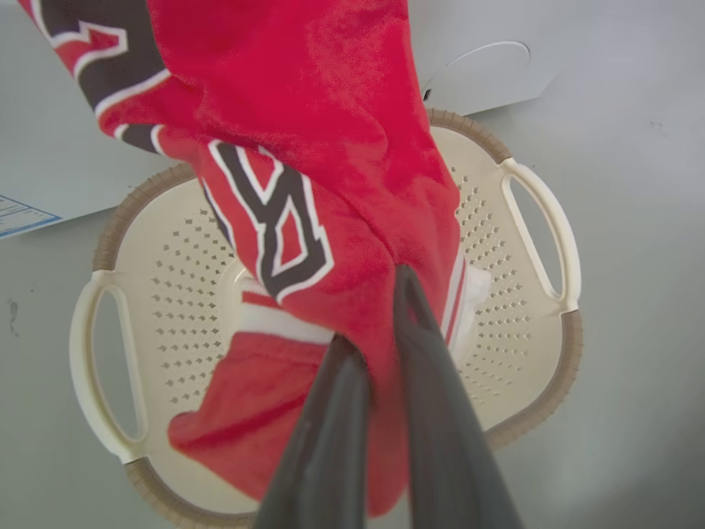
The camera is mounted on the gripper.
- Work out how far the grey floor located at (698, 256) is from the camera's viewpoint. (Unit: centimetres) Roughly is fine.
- 39 centimetres.
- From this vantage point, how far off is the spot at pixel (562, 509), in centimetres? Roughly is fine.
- 34 centimetres or so.
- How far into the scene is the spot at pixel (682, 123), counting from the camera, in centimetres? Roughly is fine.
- 43 centimetres or so.
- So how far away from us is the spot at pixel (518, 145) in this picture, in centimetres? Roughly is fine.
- The camera is 43 centimetres from the spot at pixel (518, 145).
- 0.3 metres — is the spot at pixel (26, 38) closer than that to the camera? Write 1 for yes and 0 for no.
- 1
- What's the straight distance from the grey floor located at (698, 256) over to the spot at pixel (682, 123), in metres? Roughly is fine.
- Close to 0.19 metres.
